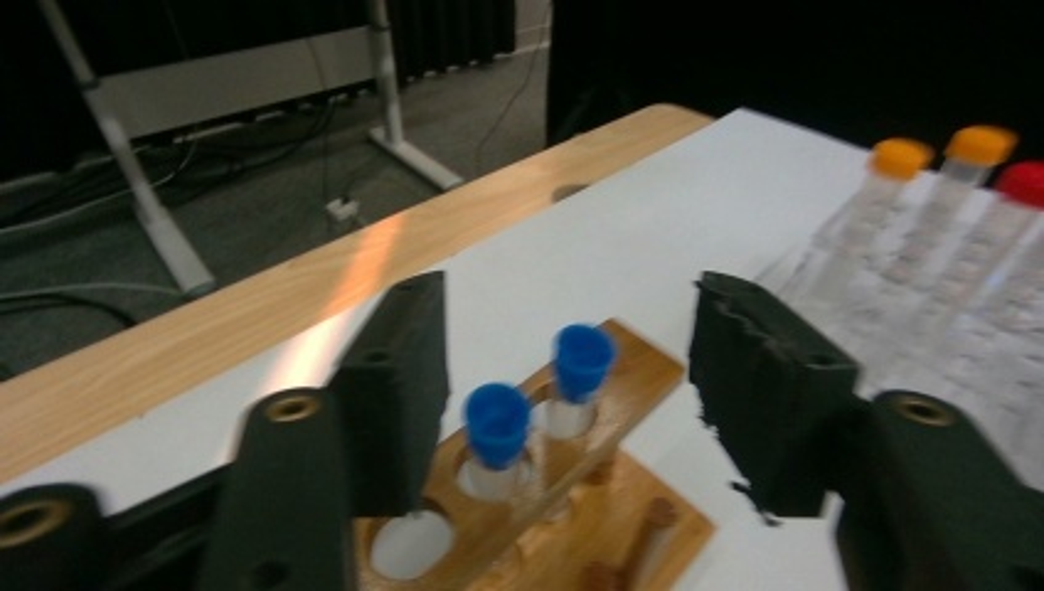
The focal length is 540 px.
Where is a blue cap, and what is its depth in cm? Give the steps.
Position in the image: (498, 405)
Opposite edges: (498, 385), (498, 469)
Apparent size = 469 - 385 = 84 px
Actual size ~ 2.1 cm
Distance from the camera = focal length * actual size / apparent size = 540 * 2.1 / 84 = 13.5 cm
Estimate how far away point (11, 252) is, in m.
1.35
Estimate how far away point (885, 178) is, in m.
0.24
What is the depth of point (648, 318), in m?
0.33
